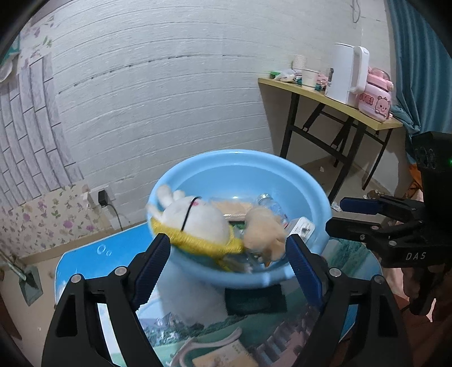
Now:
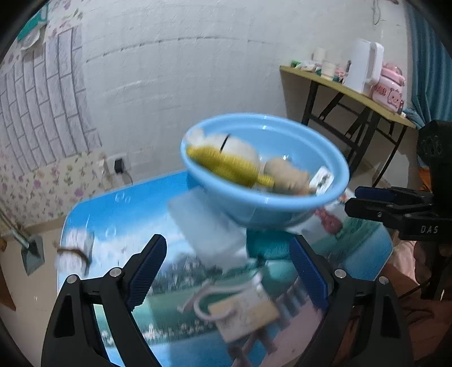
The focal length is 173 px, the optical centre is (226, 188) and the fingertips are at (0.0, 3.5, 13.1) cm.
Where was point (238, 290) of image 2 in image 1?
[218, 346]
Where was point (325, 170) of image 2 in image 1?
[304, 221]
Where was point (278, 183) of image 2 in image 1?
[251, 247]
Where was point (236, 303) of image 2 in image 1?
[217, 358]
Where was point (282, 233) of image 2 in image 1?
[260, 289]
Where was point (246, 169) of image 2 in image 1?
[210, 250]
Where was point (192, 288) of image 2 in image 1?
[178, 342]
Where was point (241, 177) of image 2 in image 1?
[207, 255]
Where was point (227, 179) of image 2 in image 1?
[194, 255]
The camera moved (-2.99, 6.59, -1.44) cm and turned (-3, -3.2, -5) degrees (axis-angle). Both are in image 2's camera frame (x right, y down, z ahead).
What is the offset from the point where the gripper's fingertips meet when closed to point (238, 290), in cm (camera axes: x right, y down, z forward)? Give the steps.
In image 1: (218, 346)
Lens distortion: too large to triangulate
Estimated depth ≈ 16.8 cm
Right of the camera ≈ 1.3 cm
Down from the camera ≈ 11.2 cm
From the fingertips = (right, down, depth) - fingertips = (1.3, 11.2, 16.8) - (0.0, 3.5, 13.1) = (1.3, 7.7, 3.7) cm
Between the fingers? no
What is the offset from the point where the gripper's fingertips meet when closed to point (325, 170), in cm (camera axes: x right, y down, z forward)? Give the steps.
In image 1: (304, 221)
Lens distortion: too large to triangulate
Estimated depth ≈ 21.7 cm
Right of the camera ≈ 14.0 cm
Down from the camera ≈ -2.6 cm
From the fingertips = (right, down, depth) - fingertips = (14.0, -2.6, 21.7) - (0.0, 3.5, 13.1) = (14.0, -6.1, 8.6) cm
Between the fingers? no
